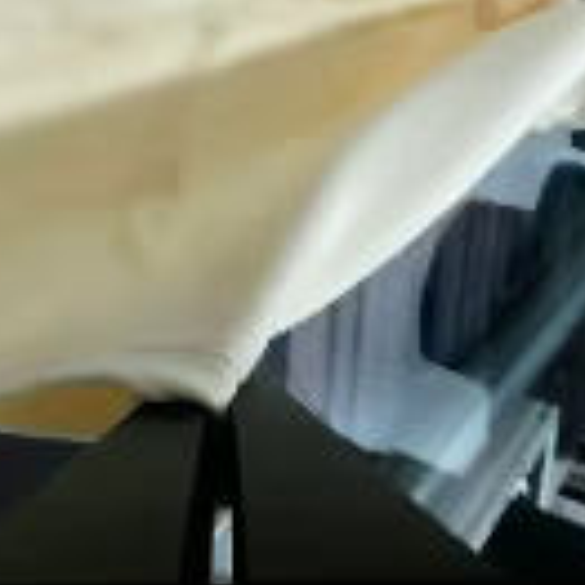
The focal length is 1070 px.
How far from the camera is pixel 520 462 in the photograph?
0.934 metres

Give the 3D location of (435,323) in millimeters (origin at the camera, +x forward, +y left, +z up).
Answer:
(740, -97, -21)

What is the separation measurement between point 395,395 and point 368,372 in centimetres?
5.5

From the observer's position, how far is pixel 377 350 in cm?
65.2

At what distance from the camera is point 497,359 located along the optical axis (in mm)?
878

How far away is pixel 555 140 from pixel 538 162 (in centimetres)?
3.5

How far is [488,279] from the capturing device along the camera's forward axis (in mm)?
817

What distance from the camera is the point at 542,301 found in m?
0.958

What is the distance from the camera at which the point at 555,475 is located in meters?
1.194

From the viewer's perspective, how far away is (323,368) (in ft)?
1.928

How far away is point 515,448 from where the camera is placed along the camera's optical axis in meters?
0.946

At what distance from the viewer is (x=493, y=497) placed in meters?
0.879

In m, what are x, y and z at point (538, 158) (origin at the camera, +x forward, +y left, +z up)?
(0.856, -0.193, 0.106)

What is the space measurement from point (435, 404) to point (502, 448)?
0.597 ft

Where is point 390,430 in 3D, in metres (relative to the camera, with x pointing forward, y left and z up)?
(0.708, -0.063, -0.089)

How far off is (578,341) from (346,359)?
0.556m
